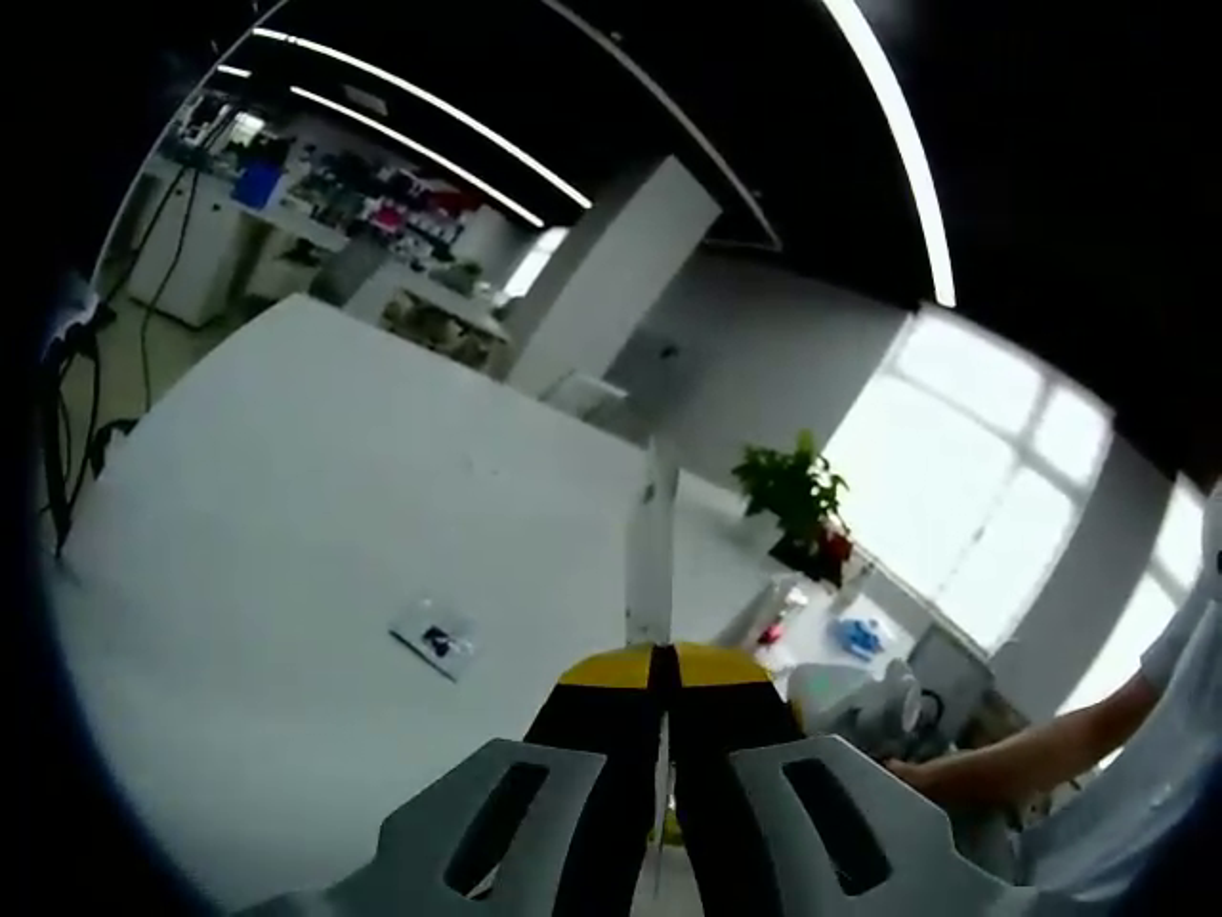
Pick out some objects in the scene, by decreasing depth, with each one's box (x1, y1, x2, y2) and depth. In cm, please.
white pillar: [508, 157, 720, 395]; 254.6 cm
green potted plant: [731, 430, 852, 586]; 110.8 cm
blue plastic object: [831, 619, 882, 661]; 80.4 cm

